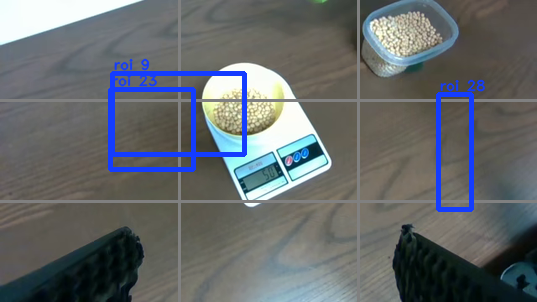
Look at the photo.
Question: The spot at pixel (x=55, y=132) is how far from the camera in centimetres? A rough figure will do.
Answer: Somewhere near 44cm.

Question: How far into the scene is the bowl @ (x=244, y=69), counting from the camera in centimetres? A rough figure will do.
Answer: Depth: 41cm.

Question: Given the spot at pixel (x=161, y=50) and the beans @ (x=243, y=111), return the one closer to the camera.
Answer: Pretty sure it's the beans @ (x=243, y=111).

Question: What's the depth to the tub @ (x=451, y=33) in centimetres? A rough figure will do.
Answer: The tub @ (x=451, y=33) sits about 47cm away.

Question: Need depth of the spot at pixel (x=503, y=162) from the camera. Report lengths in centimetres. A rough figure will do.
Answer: The camera is 46cm from the spot at pixel (x=503, y=162).

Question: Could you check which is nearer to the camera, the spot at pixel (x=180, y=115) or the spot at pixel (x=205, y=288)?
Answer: The spot at pixel (x=205, y=288) is closer.

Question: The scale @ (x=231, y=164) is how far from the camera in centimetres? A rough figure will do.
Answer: 41cm, roughly.

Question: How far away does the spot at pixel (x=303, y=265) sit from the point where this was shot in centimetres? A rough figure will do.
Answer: Somewhere near 39cm.

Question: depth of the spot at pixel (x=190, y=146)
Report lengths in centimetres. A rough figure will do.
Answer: Roughly 44cm.

